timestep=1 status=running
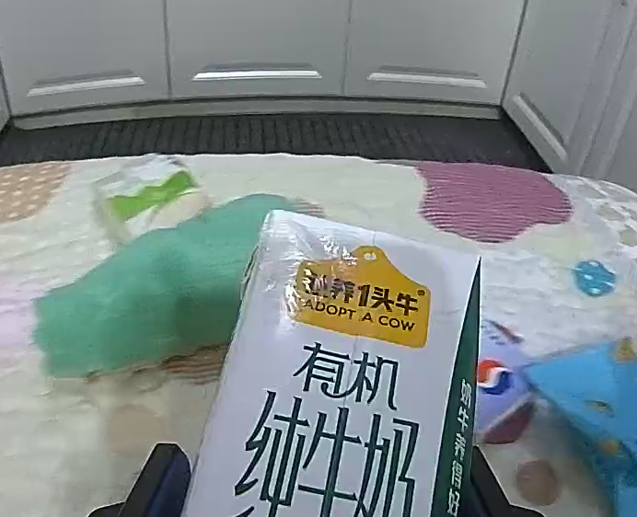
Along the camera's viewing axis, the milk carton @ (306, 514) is 9 cm out.
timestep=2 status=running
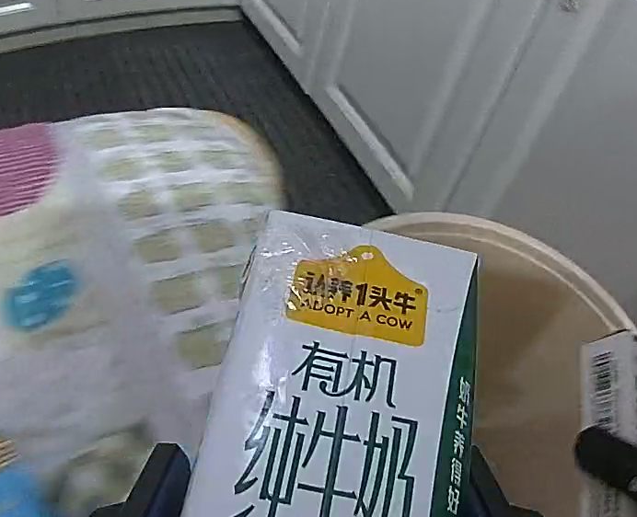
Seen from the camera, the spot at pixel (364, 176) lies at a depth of 110 cm.
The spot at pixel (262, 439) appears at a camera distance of 9 cm.
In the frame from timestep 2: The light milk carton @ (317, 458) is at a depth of 9 cm.
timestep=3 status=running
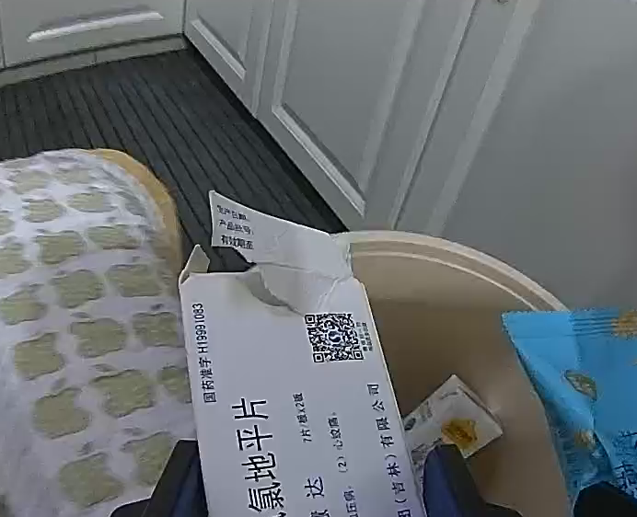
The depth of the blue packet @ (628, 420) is 17 cm.
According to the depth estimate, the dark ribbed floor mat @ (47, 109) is 116 cm from the camera.
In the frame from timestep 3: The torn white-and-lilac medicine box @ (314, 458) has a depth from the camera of 11 cm.
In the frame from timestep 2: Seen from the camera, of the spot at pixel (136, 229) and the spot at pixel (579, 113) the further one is the spot at pixel (579, 113).
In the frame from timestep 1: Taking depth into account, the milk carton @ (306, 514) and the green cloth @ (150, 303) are 16 cm apart.
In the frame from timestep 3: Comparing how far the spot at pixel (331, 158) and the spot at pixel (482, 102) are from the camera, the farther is the spot at pixel (331, 158).
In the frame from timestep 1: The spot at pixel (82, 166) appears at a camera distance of 36 cm.
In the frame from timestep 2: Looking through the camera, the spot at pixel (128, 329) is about 20 cm away.
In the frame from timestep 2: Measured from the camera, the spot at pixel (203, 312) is 21 cm away.
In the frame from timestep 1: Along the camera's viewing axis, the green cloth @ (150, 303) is 23 cm out.
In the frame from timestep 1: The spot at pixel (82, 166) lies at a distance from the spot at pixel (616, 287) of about 35 cm.
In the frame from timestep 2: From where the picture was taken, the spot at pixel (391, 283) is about 11 cm away.
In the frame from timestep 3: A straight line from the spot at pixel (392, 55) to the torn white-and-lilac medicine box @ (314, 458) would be 71 cm long.
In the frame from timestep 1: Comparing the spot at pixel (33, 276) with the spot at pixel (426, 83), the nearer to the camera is the spot at pixel (33, 276).
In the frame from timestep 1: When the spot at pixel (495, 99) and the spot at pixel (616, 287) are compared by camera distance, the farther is the spot at pixel (495, 99).
